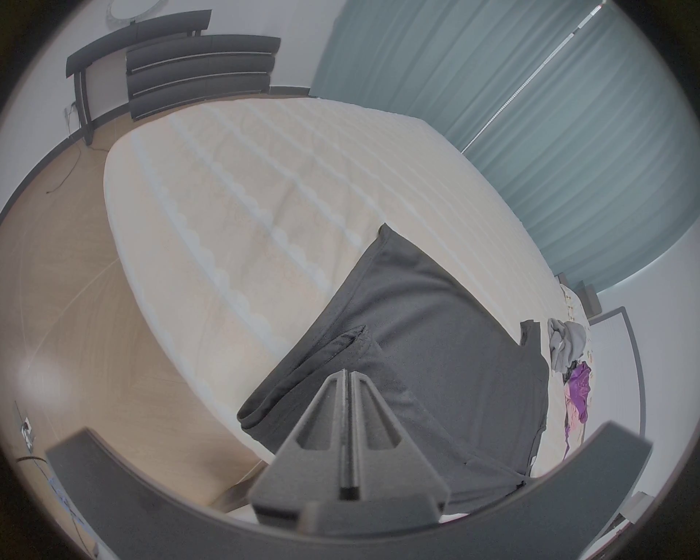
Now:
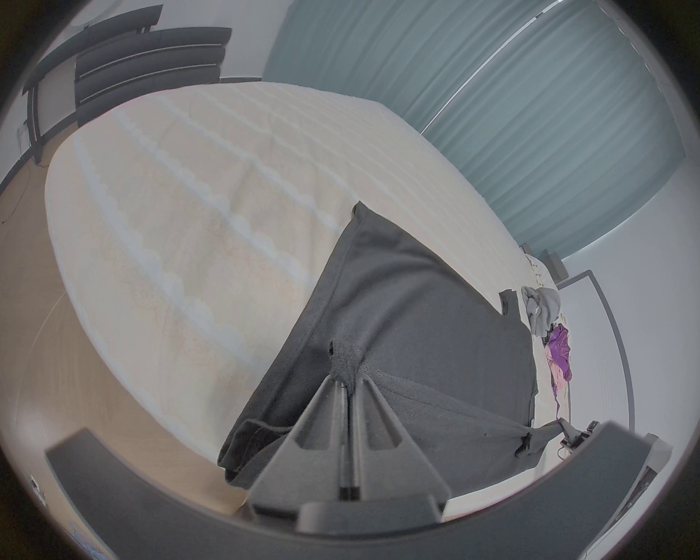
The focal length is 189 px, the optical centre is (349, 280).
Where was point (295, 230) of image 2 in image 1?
[325, 245]
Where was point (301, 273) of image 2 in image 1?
[325, 283]
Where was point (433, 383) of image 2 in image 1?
[428, 397]
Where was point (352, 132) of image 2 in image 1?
[390, 152]
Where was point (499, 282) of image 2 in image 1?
[522, 311]
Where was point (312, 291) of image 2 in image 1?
[332, 298]
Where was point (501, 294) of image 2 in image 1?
[522, 324]
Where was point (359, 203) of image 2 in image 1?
[384, 225]
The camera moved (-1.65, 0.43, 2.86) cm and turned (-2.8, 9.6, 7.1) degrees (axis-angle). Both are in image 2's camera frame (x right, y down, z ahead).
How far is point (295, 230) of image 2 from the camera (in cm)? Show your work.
In image 1: (325, 245)
Lens distortion: small
With the camera's turn undone = (325, 245) rotated by (2.8, -9.6, -7.1) degrees = (286, 239)
Shift in x = 286 − 295 = -9 px, too small to triangulate
Depth ≈ 18.0 cm
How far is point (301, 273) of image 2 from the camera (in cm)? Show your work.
In image 1: (325, 283)
Lens distortion: small
With the camera's turn undone = (325, 283) rotated by (2.8, -9.6, -7.1) degrees = (292, 279)
Shift in x = 292 − 301 = -9 px, too small to triangulate
Depth ≈ 16.4 cm
